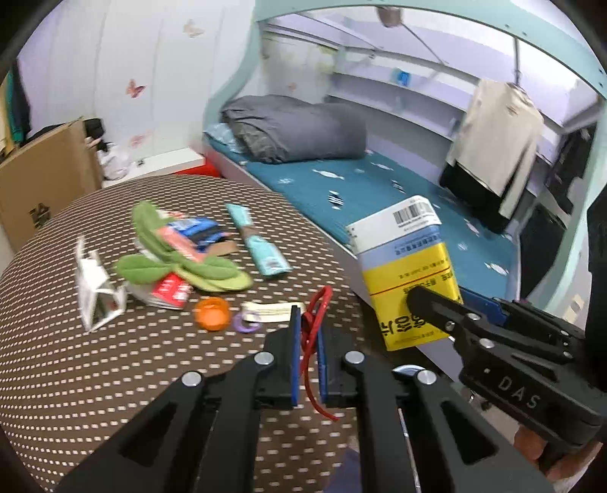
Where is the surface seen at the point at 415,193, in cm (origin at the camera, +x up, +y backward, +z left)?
(36.0, -125.8, -65.9)

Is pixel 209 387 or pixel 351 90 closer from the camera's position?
pixel 209 387

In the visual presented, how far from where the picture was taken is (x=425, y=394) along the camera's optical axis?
0.053 meters

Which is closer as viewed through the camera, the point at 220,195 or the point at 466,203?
the point at 220,195

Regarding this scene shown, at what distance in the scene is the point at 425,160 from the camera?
1.484m

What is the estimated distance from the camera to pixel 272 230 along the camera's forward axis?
30.7cm

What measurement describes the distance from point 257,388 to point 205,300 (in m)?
0.152

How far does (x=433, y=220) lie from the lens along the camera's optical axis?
0.130m

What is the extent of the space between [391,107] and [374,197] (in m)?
1.003

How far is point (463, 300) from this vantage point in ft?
0.442

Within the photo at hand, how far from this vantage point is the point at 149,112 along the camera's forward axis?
0.999 metres

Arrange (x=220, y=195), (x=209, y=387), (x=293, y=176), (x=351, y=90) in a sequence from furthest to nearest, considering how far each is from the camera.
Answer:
(x=351, y=90), (x=293, y=176), (x=220, y=195), (x=209, y=387)

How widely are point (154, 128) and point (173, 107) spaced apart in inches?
7.15

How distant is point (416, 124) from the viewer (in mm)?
1361

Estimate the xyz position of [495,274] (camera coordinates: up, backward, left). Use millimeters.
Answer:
(-93, -779, -836)

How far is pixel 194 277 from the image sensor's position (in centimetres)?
20.7

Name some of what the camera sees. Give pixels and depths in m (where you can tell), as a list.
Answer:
- white paper tag (271, 308): 0.215 m
- orange cap (211, 313): 0.189 m
- small purple ring (247, 324)
- teal packet (257, 242): 0.265 m
- thin red string (315, 325)
- open white carton (97, 293)

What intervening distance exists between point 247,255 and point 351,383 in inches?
8.54
